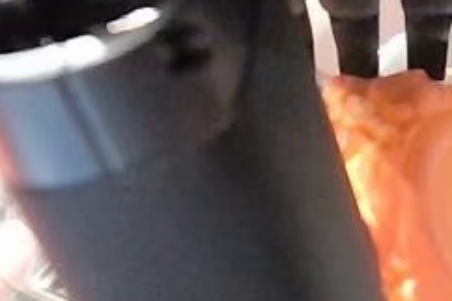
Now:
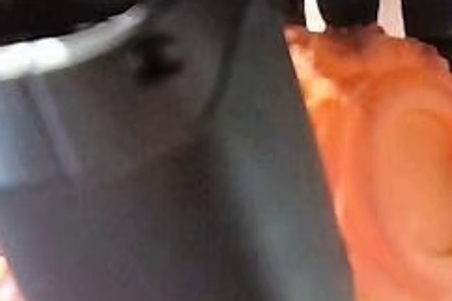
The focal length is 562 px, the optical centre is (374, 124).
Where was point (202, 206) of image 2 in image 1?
on the gripper
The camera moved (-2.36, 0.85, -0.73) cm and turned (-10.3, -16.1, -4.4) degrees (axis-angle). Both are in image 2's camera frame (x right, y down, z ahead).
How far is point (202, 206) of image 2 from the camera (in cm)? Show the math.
Match in image 1: it moves with the camera, so can't triangulate
Depth ≈ 5.7 cm
